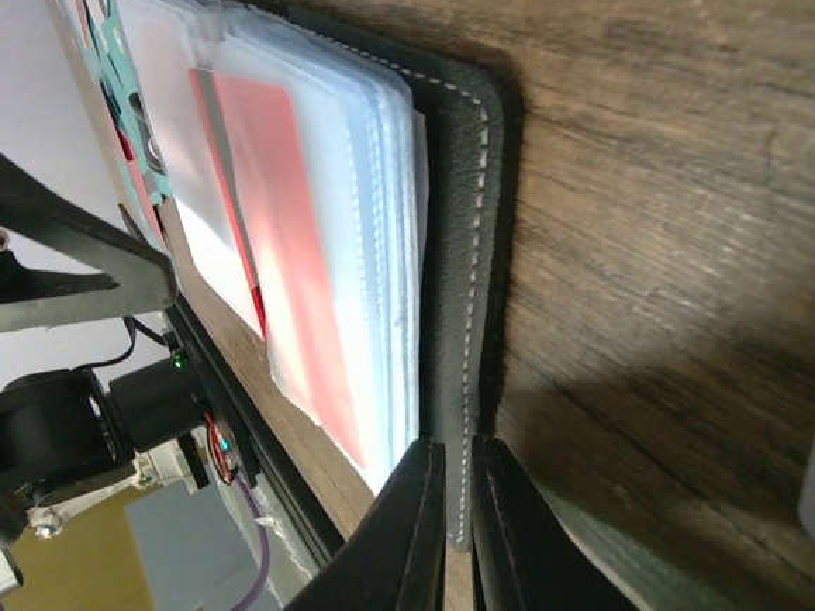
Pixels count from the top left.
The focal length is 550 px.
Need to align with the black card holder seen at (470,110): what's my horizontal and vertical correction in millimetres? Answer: The gripper is lined up with the black card holder seen at (470,110) once it moves 1 mm to the right and 61 mm up.
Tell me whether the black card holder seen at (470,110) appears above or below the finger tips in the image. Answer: In the image, the black card holder seen at (470,110) is above the finger tips.
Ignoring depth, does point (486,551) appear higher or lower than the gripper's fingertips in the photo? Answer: In the photo, point (486,551) appears lower than the gripper's fingertips.
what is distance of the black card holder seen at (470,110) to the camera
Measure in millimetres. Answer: The camera sees the black card holder seen at (470,110) at a depth of 66 mm.
